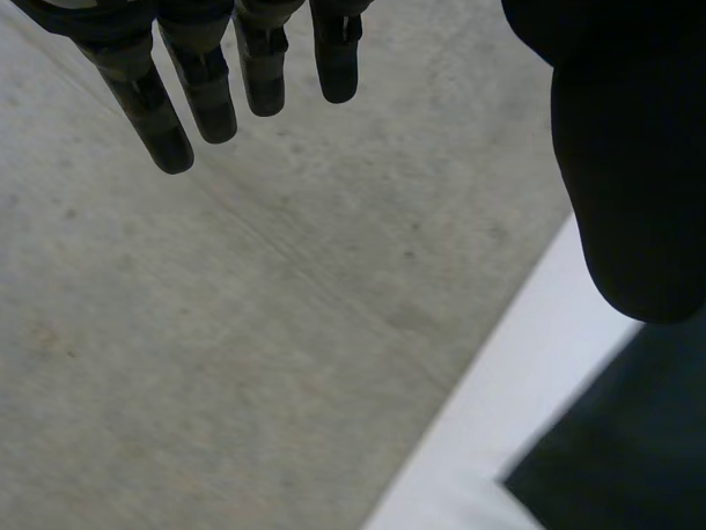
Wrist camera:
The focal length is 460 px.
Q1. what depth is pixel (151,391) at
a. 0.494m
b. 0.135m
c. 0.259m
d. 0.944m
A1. a.

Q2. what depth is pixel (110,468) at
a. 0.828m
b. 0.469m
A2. b.

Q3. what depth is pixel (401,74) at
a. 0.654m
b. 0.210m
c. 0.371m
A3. a.

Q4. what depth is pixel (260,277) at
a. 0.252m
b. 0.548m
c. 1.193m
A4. b.

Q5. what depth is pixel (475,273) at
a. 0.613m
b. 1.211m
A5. a.

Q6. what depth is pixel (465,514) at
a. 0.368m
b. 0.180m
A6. a.

